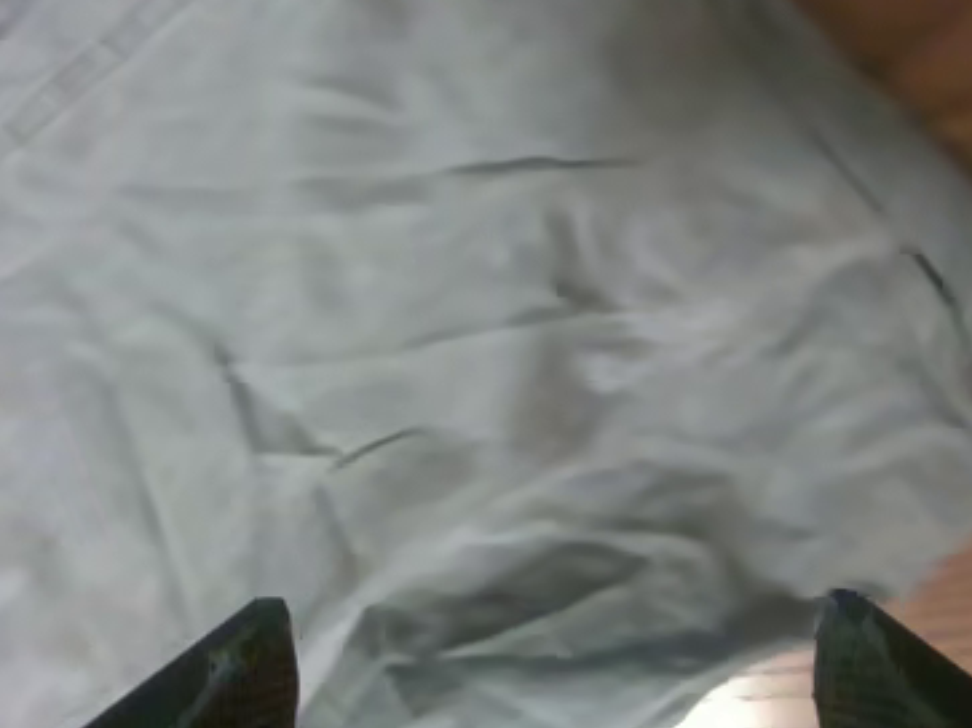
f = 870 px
Tool tip moves 0.1 meters along its heading. Still short of the grey cloth seen at 370,327 afterwards?
Answer:
Yep
The grey cloth seen at 370,327 is on the left or the right of the end effector?
Answer:
Left
